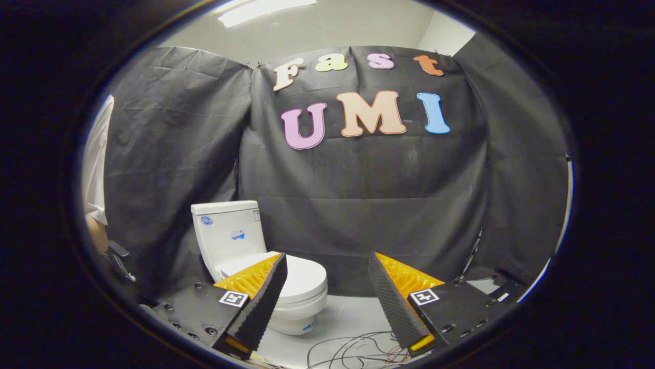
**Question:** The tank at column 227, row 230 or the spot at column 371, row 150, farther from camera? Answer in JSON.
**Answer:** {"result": "spot at column 371, row 150"}

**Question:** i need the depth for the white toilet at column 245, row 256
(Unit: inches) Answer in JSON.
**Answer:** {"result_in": 27.6}

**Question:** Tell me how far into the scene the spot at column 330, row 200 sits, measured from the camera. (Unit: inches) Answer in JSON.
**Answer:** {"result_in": 36.0}

